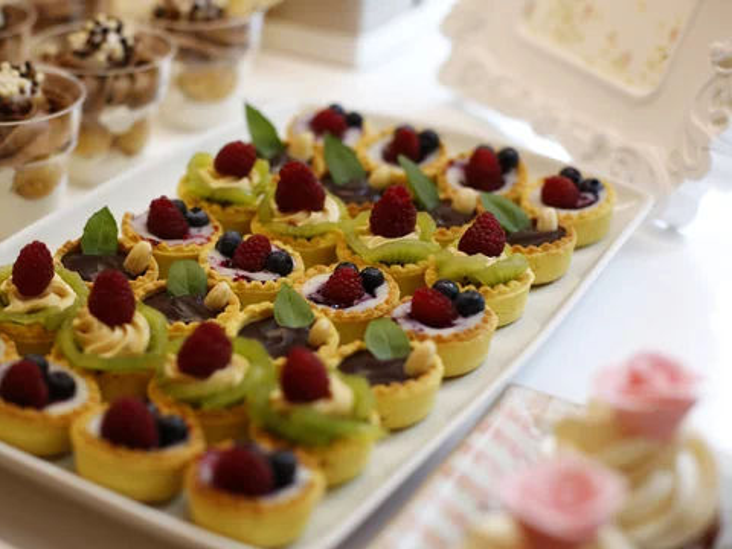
**Width of the round tart with white cream at (136, 449) greater than 20mm? Write 1 for yes and 0 for no.**
1

**Which is closer: the kiwi slice at (119, 362), the plastic dessert cup at (12, 156)?**
the kiwi slice

**Tell me which of the round tart with white cream at (136, 449) and the pink sugar rose at (563, 504) is more distant from the lens.**
the round tart with white cream

**Estimate how far from the lens the cupcake with pink rose frosting at (656, 464) is. In millimetres, please.**
roughly 500mm

